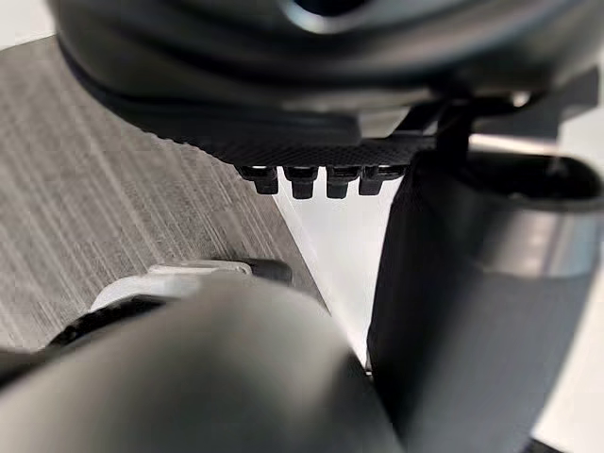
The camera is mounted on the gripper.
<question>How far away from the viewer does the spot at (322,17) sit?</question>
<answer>1.5 in.</answer>
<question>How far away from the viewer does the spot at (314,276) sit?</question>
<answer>25.1 in.</answer>
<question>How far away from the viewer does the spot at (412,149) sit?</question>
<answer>2.6 in.</answer>
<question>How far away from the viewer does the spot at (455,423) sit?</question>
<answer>2.1 in.</answer>
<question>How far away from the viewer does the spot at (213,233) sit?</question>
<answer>22.9 in.</answer>
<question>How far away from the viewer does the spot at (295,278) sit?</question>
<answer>25.0 in.</answer>
